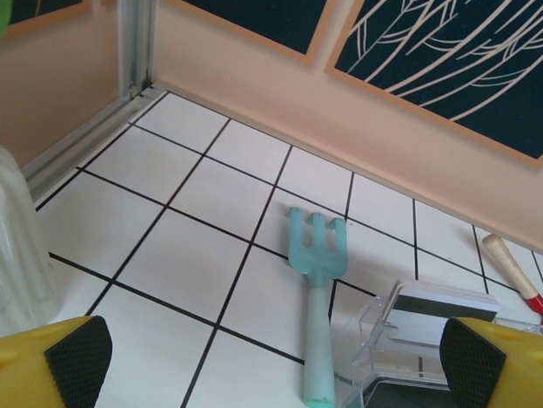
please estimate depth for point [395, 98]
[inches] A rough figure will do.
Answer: 18 inches
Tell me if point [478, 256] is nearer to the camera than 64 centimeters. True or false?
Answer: true
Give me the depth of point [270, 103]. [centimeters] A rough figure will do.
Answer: 52 centimeters
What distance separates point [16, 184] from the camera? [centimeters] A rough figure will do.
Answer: 17 centimeters
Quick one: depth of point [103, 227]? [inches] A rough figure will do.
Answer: 13 inches
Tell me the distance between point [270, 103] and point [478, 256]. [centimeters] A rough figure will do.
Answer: 37 centimeters
